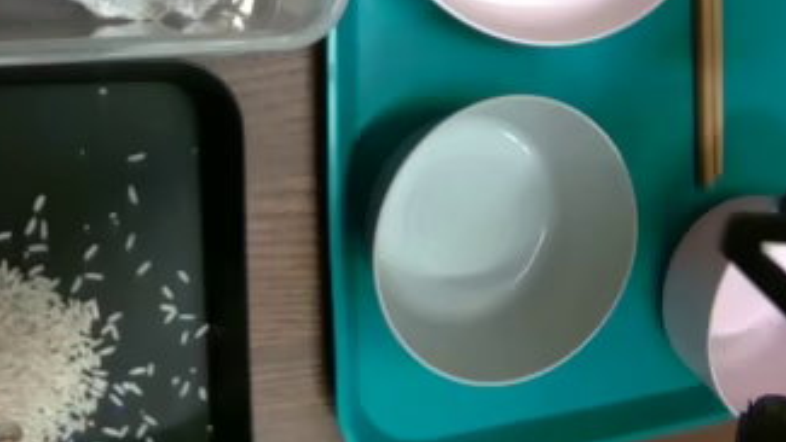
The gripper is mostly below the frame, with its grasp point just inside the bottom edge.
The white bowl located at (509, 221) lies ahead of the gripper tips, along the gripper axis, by 24.6 centimeters.
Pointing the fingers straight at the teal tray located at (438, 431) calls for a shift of 3.6 centimeters right and 21.5 centimeters down.
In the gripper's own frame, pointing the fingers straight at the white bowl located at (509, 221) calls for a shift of 6.8 centimeters right and 12.1 centimeters down.
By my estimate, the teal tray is 37.6 centimeters from the camera.
